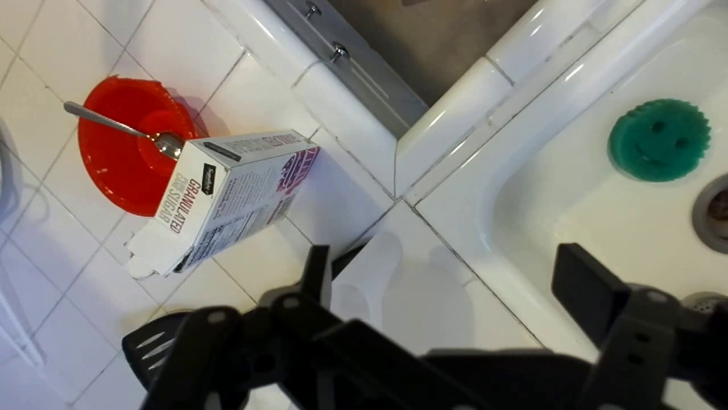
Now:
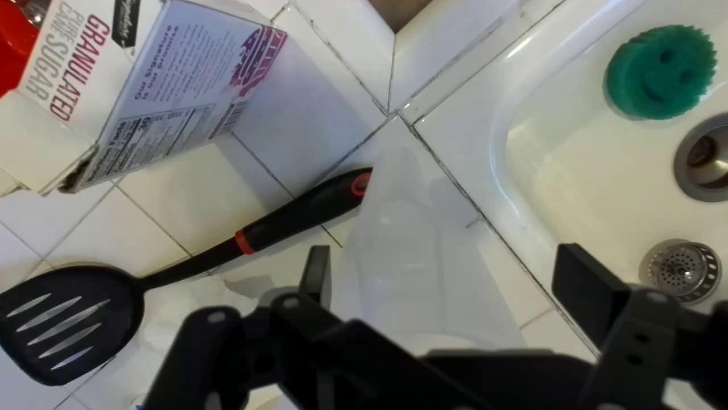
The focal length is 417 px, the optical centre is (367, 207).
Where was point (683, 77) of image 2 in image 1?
[679, 144]
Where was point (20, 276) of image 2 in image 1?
[144, 318]
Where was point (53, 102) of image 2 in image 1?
[172, 224]
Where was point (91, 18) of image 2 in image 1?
[191, 180]
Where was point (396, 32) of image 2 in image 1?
[397, 140]
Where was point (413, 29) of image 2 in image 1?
[410, 138]
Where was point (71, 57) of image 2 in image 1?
[181, 200]
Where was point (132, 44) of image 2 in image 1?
[211, 193]
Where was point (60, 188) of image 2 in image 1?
[174, 270]
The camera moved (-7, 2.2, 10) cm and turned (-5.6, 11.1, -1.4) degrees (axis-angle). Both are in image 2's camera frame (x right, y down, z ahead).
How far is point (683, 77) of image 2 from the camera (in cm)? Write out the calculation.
Same point in image 1: (679, 144)
Lens distortion: small
Without the rotation = (679, 144) rotated by (5.6, -11.1, 1.4) degrees = (573, 117)
Parallax in x = 573 − 683 = -110 px
Pixels from centre = 573 − 367 = 206 px
Depth = (focal length × move right − pixels from centre × move ahead) / parallax = (417 × (-7) − 206 × 10) / (-110) = (-2919 − 2060) / (-110) = -4979 / (-110) = 45.3 cm
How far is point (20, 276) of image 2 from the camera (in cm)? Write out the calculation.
Same point in image 1: (144, 318)
Lens distortion: small
Without the rotation = (144, 318) rotated by (5.6, -11.1, 1.4) degrees = (31, 280)
Parallax in x = 31 − 20 = 11 px
Pixels from centre = 31 − 367 = -336 px
Depth = (focal length × move right − pixels from centre × move ahead) / parallax = (417 × (-7) − (-336) × 10) / 11 = (-2919 − (-3360)) / 11 = 441 / 11 = 40.1 cm
